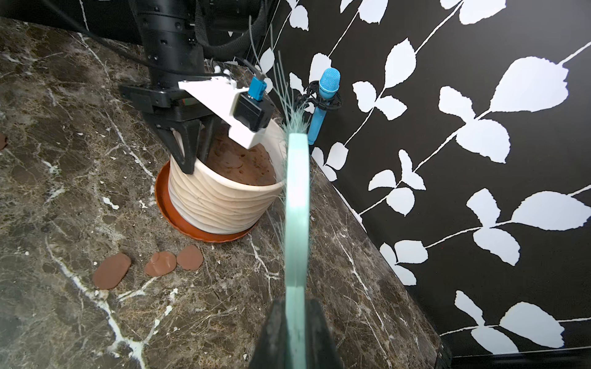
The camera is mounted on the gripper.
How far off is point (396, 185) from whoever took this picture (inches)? Depth: 24.0 in.
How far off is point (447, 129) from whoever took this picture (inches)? Depth: 19.7 in.
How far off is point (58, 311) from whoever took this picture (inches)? Depth: 10.2 in.
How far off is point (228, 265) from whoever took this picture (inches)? Depth: 15.5 in.
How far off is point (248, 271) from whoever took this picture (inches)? Depth: 16.1 in.
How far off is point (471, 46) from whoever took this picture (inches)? Depth: 17.3 in.
